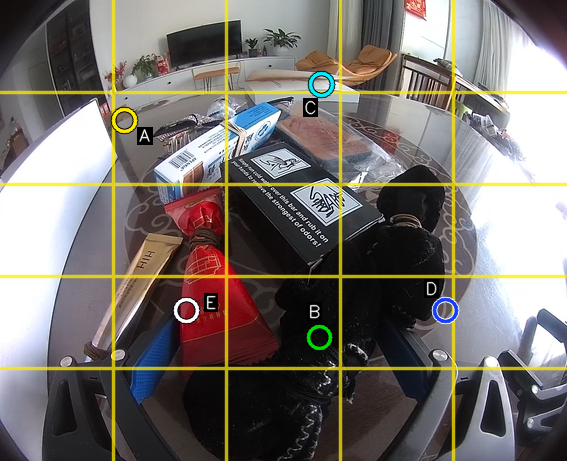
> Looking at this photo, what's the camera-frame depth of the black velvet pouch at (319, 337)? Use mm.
74
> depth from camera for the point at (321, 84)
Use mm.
340
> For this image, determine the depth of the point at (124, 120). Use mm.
357
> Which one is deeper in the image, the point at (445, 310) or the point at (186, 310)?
point at (445, 310)
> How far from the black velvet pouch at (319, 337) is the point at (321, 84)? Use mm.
448
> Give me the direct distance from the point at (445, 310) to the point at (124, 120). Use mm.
634
